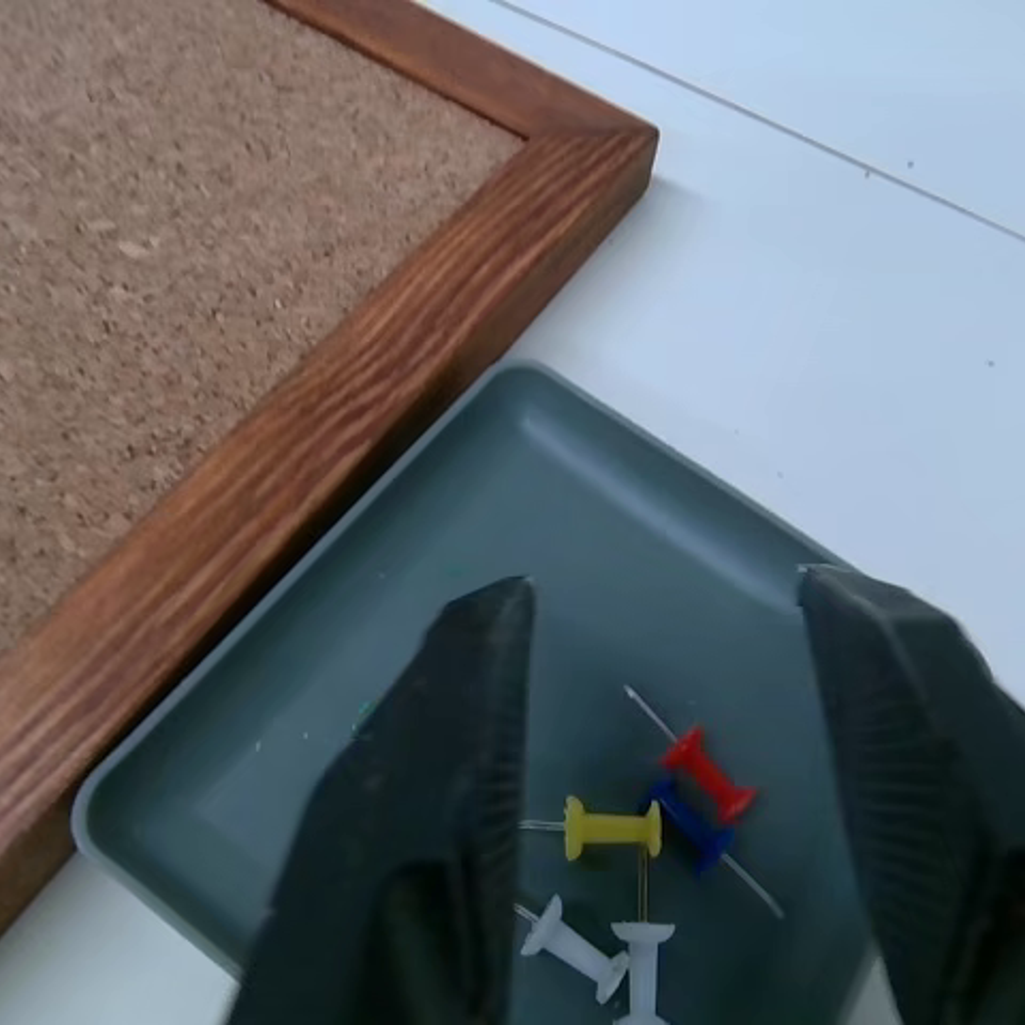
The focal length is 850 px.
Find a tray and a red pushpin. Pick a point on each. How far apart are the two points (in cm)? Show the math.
Tray: pixel (240, 735), depth: about 11.3 cm
Red pushpin: pixel (690, 759), depth: about 12.3 cm
Offset across the image: about 6.2 cm
Depth offset = 12.3 - 11.3 = 1.0 cm
Total distance = sqrt(offset across the image^2 + depth offset^2) = sqrt(6.2^2 + 1.0^2) = 6.3 cm
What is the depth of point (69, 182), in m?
0.141
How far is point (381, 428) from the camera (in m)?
0.127
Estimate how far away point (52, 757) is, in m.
0.101
